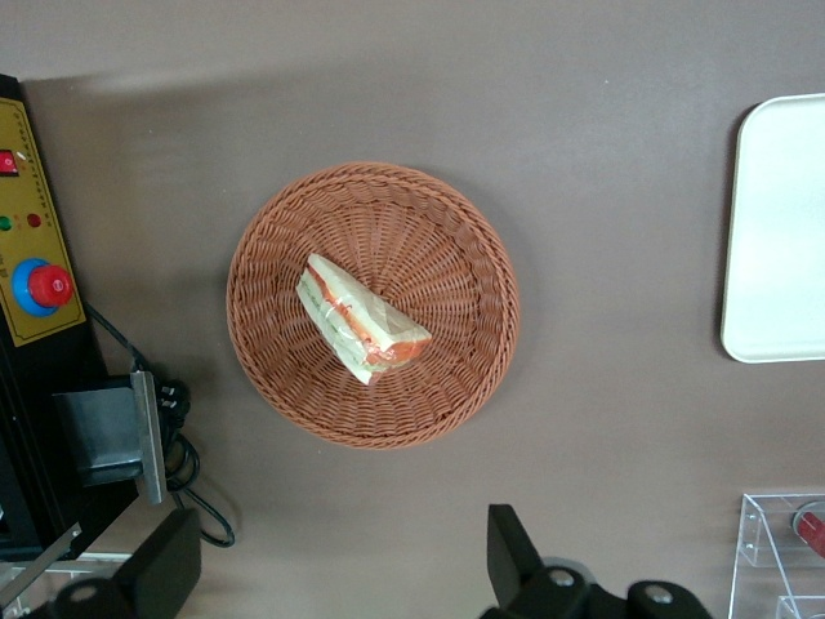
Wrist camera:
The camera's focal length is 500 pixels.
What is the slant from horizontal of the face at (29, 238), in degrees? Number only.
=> 87
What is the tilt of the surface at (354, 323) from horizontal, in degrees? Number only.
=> 41
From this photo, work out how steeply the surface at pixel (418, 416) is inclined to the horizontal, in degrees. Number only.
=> 55
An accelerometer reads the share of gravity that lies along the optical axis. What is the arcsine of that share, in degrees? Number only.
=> 75
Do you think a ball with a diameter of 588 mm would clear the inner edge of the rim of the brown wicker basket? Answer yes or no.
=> No.
